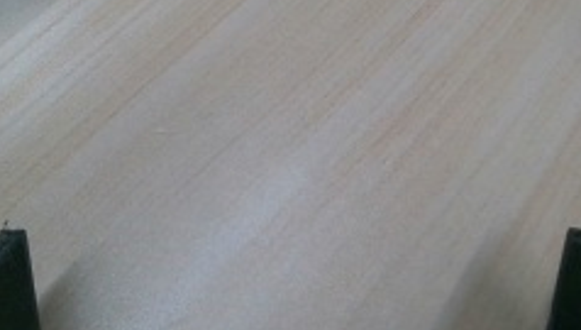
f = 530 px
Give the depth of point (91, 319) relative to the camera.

Point (91, 319) has a depth from the camera of 0.096 m.

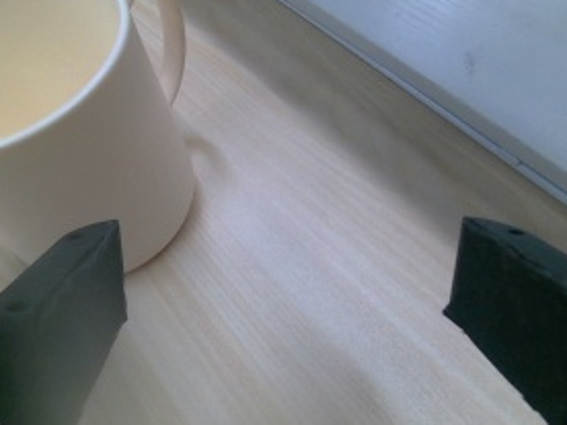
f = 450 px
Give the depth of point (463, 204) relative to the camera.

Point (463, 204) has a depth from the camera of 0.194 m.

